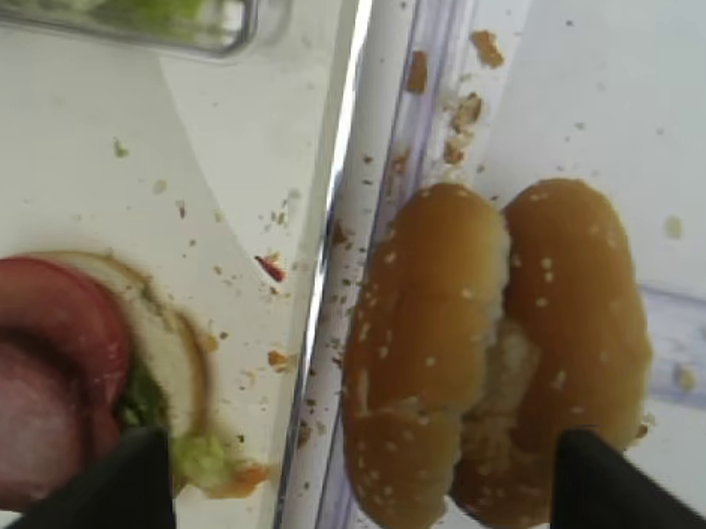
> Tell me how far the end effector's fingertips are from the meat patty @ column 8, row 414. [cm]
Roughly 14 cm.
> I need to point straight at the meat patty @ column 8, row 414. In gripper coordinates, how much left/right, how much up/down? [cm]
Left 10 cm and down 4 cm.
